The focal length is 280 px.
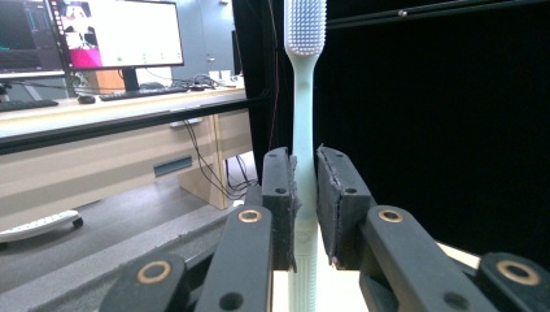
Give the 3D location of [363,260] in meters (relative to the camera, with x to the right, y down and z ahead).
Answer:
(0.025, 0.029, 0.078)

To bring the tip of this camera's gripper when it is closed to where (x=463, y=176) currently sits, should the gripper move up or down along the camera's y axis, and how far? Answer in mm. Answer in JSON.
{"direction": "down", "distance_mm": 51}

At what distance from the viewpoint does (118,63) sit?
1.51 metres

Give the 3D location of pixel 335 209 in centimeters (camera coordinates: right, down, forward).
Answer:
(1.7, 1.5, 8.0)

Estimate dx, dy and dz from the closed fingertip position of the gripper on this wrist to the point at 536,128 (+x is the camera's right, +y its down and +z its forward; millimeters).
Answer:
(629, -76, 570)

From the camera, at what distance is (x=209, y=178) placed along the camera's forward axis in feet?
5.73

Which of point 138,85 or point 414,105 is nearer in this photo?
point 414,105

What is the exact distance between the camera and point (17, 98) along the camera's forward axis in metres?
1.46

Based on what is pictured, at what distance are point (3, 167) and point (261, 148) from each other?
1.04 metres

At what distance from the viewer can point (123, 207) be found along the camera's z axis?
6.139 feet

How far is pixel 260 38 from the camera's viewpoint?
4.280 feet

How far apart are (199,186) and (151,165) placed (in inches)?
21.16

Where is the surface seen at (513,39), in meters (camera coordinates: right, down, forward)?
(0.575, -0.282, 0.676)

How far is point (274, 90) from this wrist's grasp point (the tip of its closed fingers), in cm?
128.2

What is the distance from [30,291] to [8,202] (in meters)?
0.43

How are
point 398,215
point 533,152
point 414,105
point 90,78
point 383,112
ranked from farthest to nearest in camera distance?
point 90,78
point 383,112
point 414,105
point 533,152
point 398,215

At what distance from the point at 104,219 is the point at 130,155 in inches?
26.61

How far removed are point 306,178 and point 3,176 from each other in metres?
1.38

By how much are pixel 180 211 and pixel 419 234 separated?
1.87m

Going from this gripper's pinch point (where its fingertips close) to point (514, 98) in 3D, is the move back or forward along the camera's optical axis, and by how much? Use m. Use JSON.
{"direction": "forward", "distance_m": 0.585}

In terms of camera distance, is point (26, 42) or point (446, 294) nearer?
point (446, 294)

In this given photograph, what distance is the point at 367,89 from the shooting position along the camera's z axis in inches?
38.61

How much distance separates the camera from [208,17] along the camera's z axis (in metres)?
3.45

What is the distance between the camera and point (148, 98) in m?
1.37

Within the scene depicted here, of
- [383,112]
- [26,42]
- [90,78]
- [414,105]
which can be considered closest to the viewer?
[414,105]

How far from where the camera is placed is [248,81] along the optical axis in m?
1.35

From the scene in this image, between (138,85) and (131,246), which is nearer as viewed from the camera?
(131,246)
